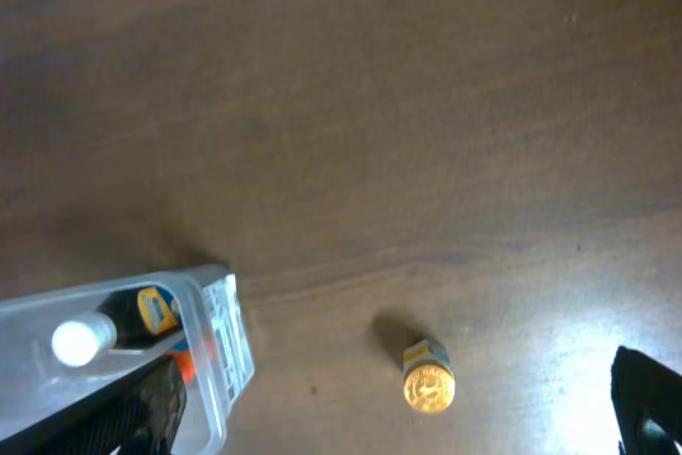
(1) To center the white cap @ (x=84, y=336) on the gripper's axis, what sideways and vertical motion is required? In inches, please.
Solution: It's 7.4 in left and 3.8 in down in the gripper's frame.
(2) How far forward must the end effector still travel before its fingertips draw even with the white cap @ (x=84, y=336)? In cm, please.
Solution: 13.2 cm.
